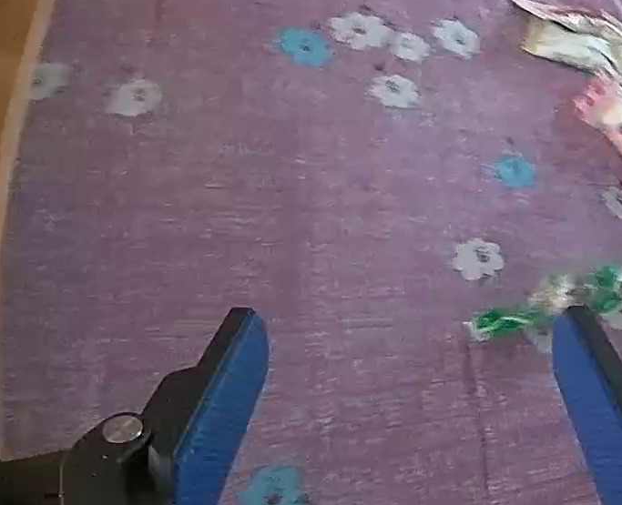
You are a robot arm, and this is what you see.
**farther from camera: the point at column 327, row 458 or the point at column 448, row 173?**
The point at column 448, row 173

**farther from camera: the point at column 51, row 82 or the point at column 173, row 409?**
The point at column 51, row 82

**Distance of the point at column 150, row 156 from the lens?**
18.8 cm

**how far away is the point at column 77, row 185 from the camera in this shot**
17.7 cm

